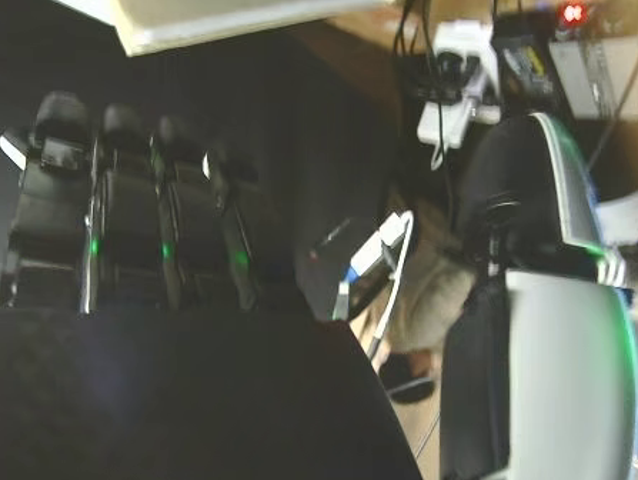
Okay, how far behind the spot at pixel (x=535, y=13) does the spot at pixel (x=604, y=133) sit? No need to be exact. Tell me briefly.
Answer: Roughly 0.12 m.
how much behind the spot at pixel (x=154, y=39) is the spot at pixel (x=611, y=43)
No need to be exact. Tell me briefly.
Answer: Roughly 0.33 m.
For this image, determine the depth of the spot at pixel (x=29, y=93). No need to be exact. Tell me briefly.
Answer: Approximately 0.66 m.
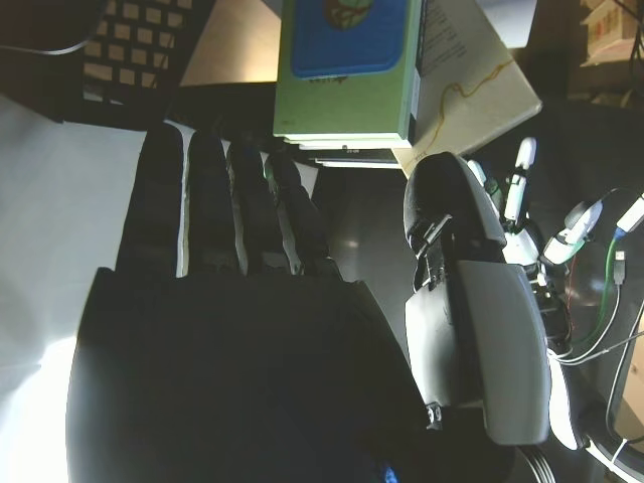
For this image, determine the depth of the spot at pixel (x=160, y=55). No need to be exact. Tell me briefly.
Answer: Approximately 0.32 m.
